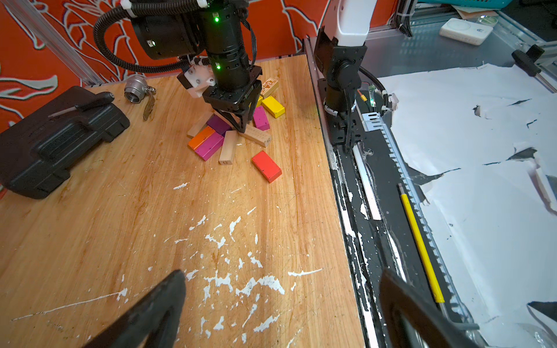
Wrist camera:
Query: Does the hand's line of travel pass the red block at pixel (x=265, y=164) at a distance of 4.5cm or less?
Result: no
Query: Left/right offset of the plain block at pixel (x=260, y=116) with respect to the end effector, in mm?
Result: left: 49mm
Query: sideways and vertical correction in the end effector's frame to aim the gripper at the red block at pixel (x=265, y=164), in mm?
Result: left: 31mm, then down: 77mm
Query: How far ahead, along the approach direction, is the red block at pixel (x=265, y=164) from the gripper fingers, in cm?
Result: approximately 27.5cm
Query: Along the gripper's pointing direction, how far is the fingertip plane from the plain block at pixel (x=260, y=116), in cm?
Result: approximately 38.3cm
